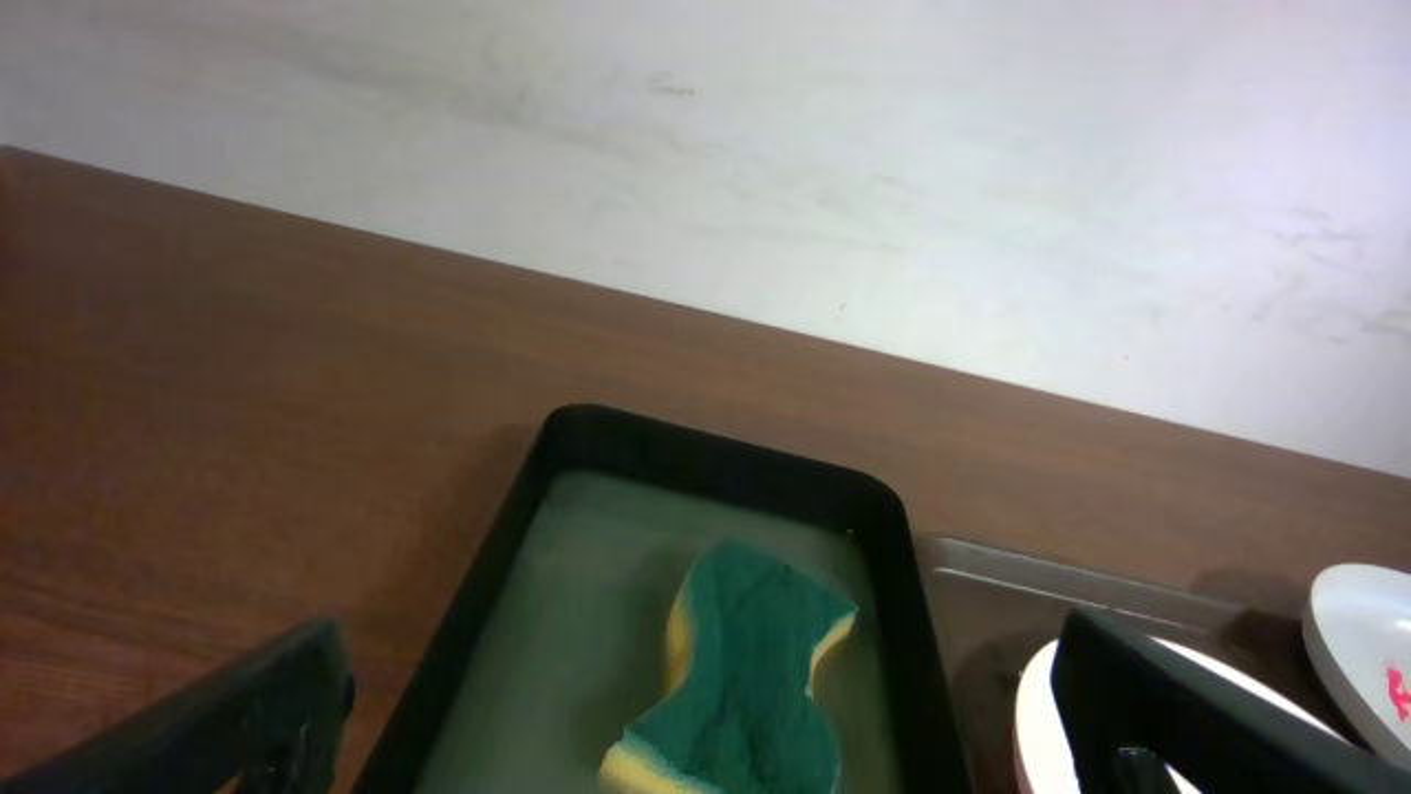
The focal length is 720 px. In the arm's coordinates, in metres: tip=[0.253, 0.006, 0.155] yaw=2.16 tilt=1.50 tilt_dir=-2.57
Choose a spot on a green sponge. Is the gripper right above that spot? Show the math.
Green sponge: pixel (733, 737)
Where the gripper would land: below the image
Offset right in the image ≈ 0.044 m
Offset up in the image ≈ 0.085 m
Image right, in the arm's axes = (cos(yaw), sin(yaw)) = (cos(2.16), sin(2.16)) = (-0.556, 0.831)
Image up, in the arm's axes = (-sin(yaw), cos(yaw)) = (-0.831, -0.556)
Move = offset right × image right + offset up × image up = 0.044 × (-0.556, 0.831) + 0.085 × (-0.831, -0.556) = (-0.095, -0.011) m
Goal = tip + move = (0.253, 0.006) + (-0.095, -0.011) = (0.158, -0.005) m
Length of the move = √((-0.095)² + (-0.011)²) = 0.096 m
Lined up (within 0.02 m)? 0.096 ≥ 0.02, so no
